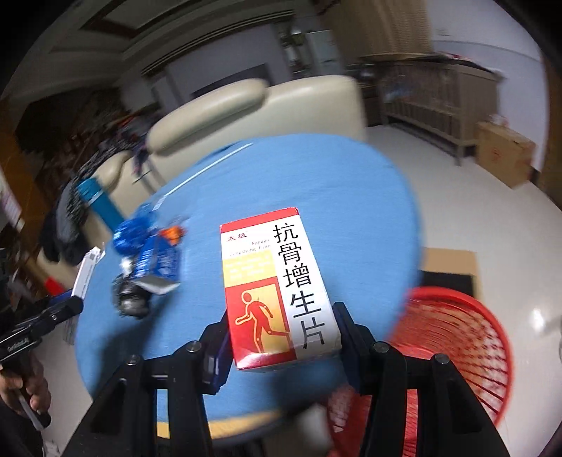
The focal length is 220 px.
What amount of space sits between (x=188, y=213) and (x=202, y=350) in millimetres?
462

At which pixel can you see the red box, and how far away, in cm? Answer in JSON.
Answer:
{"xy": [277, 285], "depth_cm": 9.2}

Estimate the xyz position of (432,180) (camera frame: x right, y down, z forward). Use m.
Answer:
(1.057, -0.479, 1.217)

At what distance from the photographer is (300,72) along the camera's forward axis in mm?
3443

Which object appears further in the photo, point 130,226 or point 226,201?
point 226,201

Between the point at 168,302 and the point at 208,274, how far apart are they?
0.081m

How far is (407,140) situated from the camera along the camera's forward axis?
172.4 centimetres

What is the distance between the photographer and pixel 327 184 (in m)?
0.371

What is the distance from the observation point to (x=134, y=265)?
301mm

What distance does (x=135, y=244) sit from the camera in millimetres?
308

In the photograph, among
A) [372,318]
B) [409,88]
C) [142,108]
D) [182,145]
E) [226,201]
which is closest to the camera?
[372,318]

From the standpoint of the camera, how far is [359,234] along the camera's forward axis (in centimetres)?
26.7

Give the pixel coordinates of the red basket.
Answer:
[467,337]

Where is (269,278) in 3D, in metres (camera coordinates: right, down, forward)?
(-0.006, 0.013, 0.094)

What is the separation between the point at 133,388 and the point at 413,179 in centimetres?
167.0

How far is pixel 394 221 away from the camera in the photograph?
0.859 feet

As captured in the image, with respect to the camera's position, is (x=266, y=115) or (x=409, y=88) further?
(x=409, y=88)

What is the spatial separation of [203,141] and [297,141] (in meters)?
0.396

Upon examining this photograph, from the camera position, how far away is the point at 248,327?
0.084m
